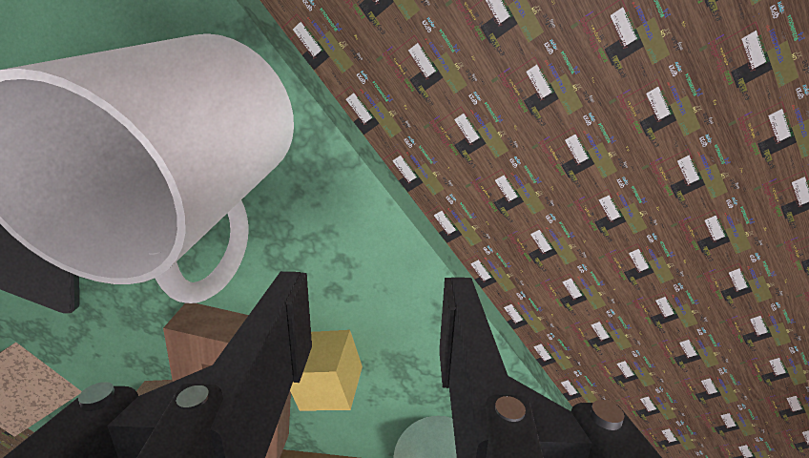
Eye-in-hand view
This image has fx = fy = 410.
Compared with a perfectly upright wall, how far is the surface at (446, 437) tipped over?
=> 0 degrees
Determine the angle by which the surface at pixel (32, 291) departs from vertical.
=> 90 degrees
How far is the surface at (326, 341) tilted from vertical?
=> 0 degrees
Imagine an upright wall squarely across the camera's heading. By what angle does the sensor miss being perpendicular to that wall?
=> 31 degrees
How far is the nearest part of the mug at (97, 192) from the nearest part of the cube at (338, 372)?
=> 3.6 inches
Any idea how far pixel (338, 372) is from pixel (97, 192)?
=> 6.8 inches
